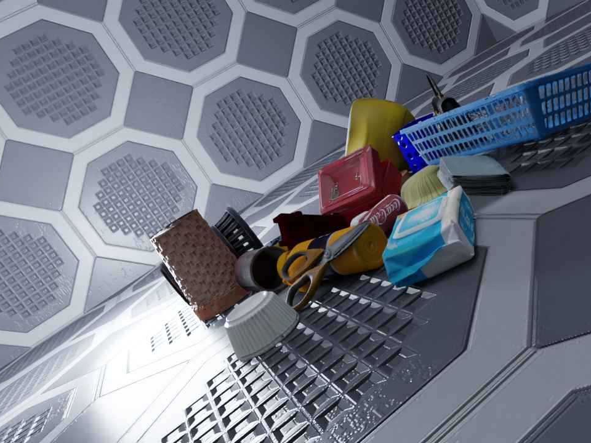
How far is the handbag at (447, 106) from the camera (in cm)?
128.8
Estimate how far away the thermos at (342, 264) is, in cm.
96.2
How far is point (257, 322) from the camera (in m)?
0.849
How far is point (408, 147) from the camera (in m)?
1.254
